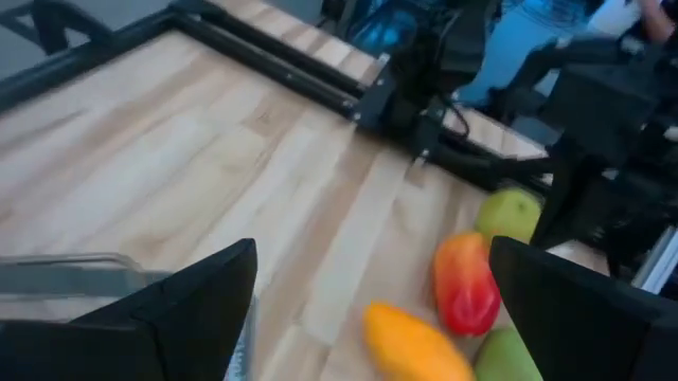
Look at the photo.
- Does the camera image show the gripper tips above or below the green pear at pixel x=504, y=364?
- In the camera image, the gripper tips are above the green pear at pixel x=504, y=364.
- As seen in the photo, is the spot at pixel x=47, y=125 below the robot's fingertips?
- No.
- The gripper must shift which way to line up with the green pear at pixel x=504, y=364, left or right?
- Right, that's it.
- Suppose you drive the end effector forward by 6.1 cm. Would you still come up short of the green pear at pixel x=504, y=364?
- yes
